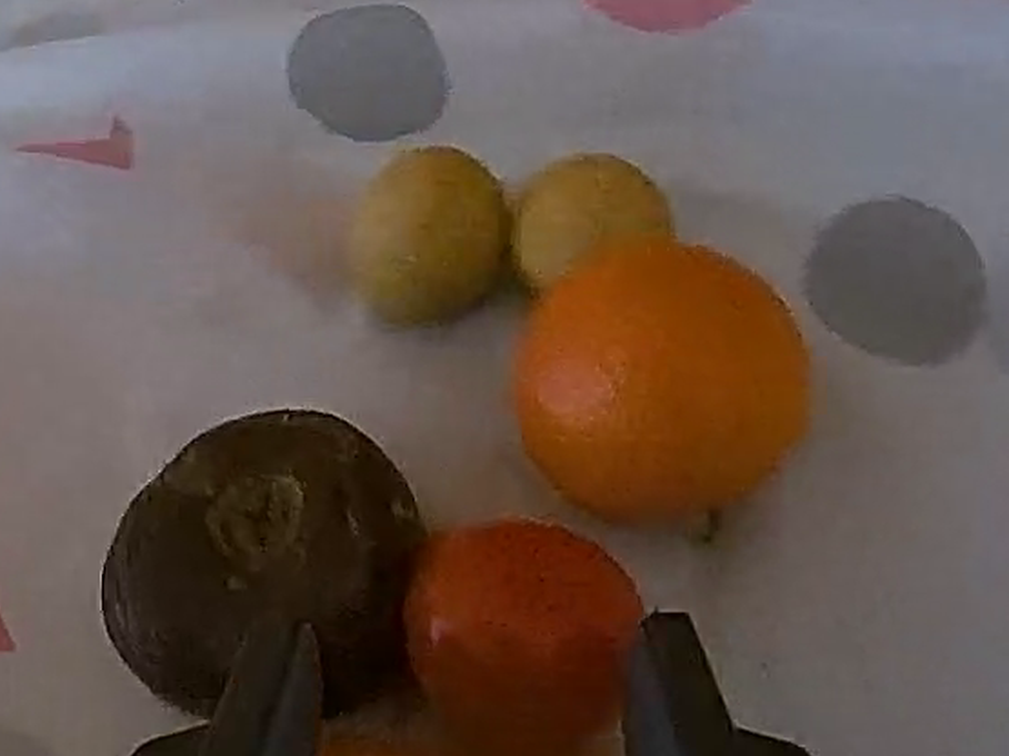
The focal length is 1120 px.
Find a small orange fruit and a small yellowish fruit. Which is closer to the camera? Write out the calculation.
Small orange fruit: at (659, 368), depth: about 13.5 cm
Small yellowish fruit: at (426, 229), depth: about 17.3 cm
Depths: 13.5 < 17.3
Answer: small orange fruit
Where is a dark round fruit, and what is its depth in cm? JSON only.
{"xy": [275, 524], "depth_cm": 14.0}
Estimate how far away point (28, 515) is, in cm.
16.8
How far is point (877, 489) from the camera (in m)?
0.152
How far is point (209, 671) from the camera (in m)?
0.134
